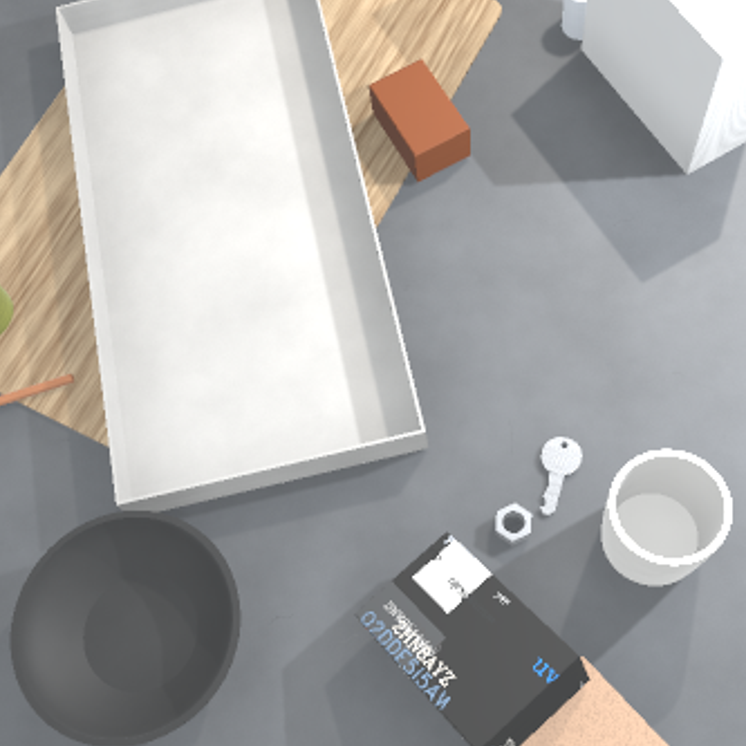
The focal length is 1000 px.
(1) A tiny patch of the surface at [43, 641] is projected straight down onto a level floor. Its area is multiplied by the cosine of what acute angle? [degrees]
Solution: 42
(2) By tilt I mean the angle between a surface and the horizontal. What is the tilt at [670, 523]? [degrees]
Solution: 0
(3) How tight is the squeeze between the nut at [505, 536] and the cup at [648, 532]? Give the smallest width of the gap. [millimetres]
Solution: 38
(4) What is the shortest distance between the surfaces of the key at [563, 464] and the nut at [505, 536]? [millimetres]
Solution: 7
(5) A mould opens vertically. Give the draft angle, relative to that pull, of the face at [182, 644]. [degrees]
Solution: 88
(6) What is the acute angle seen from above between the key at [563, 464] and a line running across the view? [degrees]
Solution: 81
